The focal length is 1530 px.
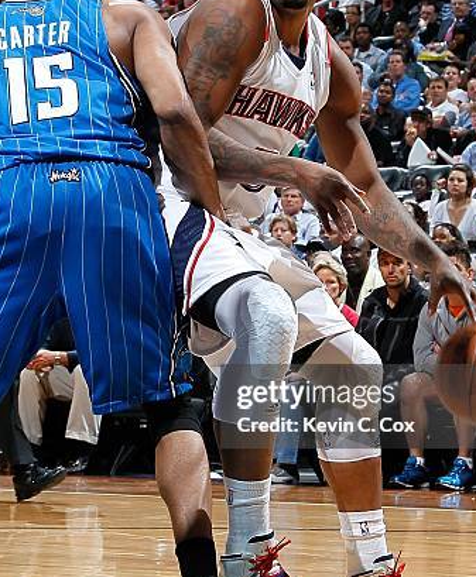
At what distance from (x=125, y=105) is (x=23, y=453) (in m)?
4.51

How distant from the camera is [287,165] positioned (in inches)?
142

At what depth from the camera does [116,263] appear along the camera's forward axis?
323cm

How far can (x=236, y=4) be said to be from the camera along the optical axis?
3.79 m

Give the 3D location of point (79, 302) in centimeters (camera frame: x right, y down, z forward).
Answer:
(-33, 3, 322)

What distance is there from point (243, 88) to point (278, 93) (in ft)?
0.30

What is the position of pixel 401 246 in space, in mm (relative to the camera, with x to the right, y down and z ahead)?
(437, -113, 4094)

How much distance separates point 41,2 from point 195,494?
1.14 m

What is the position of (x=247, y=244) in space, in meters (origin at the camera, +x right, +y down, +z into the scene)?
(0.02, -0.11, 3.70)

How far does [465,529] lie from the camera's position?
6504mm

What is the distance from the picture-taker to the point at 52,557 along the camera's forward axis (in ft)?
17.4

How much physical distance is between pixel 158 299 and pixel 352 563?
38.0 inches

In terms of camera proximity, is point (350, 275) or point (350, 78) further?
point (350, 275)

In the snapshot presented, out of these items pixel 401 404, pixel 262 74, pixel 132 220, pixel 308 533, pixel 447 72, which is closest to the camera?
pixel 132 220

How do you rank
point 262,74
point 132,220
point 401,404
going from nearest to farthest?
1. point 132,220
2. point 262,74
3. point 401,404

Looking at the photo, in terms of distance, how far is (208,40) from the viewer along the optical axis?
3.74 m

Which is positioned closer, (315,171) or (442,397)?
(315,171)

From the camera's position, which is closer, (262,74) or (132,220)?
(132,220)

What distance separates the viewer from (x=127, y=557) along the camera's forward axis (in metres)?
5.38

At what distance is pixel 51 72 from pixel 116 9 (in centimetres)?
22

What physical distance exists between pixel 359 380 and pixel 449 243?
15.0ft

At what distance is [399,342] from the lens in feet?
28.6

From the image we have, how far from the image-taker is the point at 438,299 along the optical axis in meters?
3.90
